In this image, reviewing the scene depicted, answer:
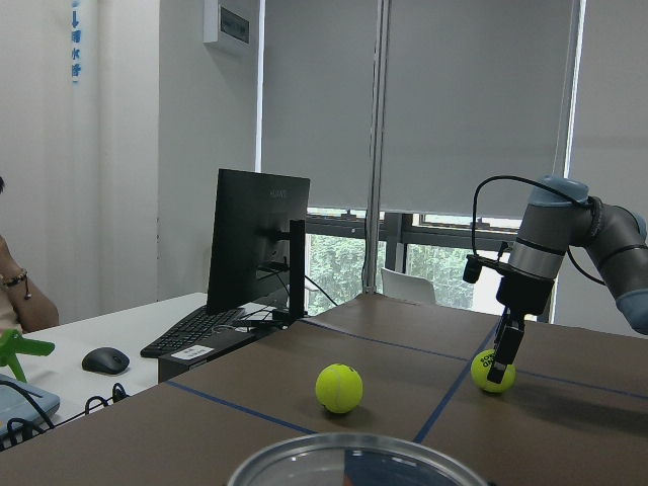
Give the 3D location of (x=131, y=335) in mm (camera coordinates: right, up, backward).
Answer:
(-512, -241, -1247)

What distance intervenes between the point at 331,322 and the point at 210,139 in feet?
5.710

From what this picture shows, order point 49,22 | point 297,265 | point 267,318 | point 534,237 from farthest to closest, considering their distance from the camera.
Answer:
point 49,22 → point 267,318 → point 297,265 → point 534,237

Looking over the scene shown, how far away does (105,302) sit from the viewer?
2478mm

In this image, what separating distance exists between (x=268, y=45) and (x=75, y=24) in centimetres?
106.3

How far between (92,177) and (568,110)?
233.3 centimetres

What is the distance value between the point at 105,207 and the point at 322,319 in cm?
174.6

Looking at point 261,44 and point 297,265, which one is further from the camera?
point 261,44

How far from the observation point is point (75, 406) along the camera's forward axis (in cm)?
85.7

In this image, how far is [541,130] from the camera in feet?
7.436

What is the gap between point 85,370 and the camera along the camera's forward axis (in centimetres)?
101.6

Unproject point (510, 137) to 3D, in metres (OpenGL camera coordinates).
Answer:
(0.924, 0.534, -2.327)

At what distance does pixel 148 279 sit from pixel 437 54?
1866mm

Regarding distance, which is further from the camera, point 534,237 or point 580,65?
point 580,65

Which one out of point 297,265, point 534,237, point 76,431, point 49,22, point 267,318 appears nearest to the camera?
point 76,431

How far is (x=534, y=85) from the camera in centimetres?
225.8

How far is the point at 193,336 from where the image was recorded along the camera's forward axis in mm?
1212

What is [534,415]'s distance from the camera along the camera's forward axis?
692mm

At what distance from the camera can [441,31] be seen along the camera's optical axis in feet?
7.896

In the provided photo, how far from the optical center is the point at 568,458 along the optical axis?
0.583 m

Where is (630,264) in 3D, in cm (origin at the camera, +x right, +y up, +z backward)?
(42.7, -2.8, -65.4)

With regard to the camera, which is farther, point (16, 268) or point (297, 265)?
point (16, 268)

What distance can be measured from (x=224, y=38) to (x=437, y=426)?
239.2cm
